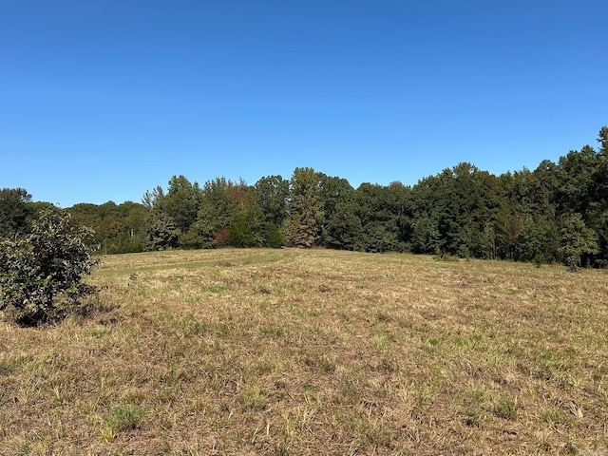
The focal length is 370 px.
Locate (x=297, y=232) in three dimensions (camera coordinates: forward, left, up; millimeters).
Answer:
(71750, 1190, -824)

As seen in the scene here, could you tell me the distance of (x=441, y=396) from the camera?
5.67 metres

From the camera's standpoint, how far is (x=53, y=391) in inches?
216

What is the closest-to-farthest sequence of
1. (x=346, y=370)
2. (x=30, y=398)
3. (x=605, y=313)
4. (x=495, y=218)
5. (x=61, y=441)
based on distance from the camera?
(x=61, y=441), (x=30, y=398), (x=346, y=370), (x=605, y=313), (x=495, y=218)

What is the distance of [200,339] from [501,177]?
72.5 metres

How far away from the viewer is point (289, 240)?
71938 mm

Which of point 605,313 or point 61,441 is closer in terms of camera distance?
point 61,441

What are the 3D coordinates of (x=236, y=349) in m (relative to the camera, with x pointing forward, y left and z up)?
(7.77, 1.42, -2.53)

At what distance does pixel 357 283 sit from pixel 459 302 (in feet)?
18.3

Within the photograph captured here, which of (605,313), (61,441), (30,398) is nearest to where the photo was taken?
(61,441)

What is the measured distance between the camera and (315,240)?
74.9 metres

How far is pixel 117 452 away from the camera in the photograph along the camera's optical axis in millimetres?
4121

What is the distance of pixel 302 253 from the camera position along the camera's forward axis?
45.2 m

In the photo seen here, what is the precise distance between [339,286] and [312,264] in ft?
36.2

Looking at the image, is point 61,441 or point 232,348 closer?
point 61,441

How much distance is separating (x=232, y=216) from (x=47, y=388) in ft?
219

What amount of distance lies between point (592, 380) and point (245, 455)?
19.5 feet

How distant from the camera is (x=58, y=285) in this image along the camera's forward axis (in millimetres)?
9047

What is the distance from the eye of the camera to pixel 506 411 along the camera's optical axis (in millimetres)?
5168

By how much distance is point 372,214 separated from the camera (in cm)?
7288

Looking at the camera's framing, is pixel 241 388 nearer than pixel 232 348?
Yes

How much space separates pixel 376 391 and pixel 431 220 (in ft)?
211

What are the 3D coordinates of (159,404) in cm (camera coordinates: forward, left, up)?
(523, 204, -248)
